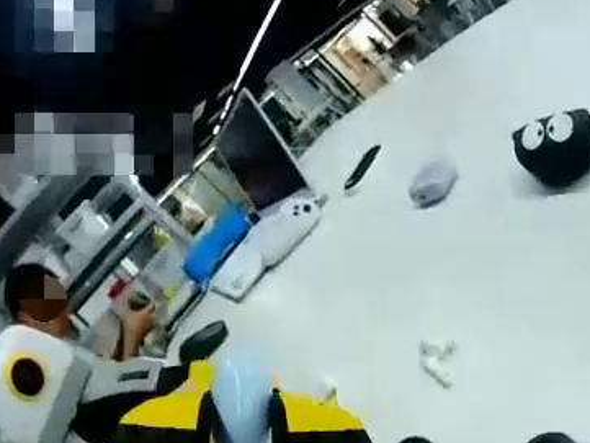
Is it the small white scrap at 440,353 or the laptop at 263,152 that's farther from the camera?
laptop

Is it the spot at pixel 337,370 or the small grey case at 433,182 that's farther from the camera?
small grey case at 433,182

Is it the spot at pixel 425,299 or the spot at pixel 8,344 that's farther from the camera?
spot at pixel 425,299

Is it the spot at pixel 455,440 or the spot at pixel 262,195 that's farther from the camera?
spot at pixel 262,195

Is it the spot at pixel 357,120 or the spot at pixel 478,383 that's farther from the camera?
spot at pixel 357,120

